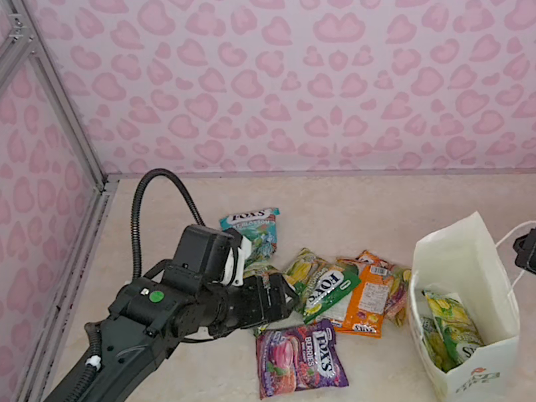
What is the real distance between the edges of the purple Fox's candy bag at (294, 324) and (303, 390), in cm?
11.8
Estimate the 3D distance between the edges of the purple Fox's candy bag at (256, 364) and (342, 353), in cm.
15.7
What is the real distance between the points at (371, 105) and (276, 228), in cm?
34.9
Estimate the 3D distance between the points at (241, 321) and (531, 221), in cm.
76.7
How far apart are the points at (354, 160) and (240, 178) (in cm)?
28.8
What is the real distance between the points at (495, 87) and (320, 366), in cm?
69.9
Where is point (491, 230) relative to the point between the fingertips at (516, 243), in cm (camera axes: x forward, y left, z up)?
6.2, 1.1, 1.5
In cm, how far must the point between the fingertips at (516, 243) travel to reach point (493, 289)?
9.7
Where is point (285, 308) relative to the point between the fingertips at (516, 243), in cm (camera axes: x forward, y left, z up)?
0.8, 31.4, -9.0
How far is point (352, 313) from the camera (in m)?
0.950
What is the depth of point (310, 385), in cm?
87.5
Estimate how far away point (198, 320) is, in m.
0.574
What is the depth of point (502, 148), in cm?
122.3
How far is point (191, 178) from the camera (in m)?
1.236
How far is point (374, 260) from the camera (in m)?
1.040
